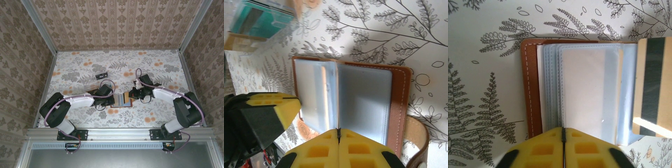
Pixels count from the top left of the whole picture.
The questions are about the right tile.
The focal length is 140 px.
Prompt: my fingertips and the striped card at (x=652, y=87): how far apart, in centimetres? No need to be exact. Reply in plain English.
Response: The distance from the fingertips to the striped card at (x=652, y=87) is 8 centimeters.

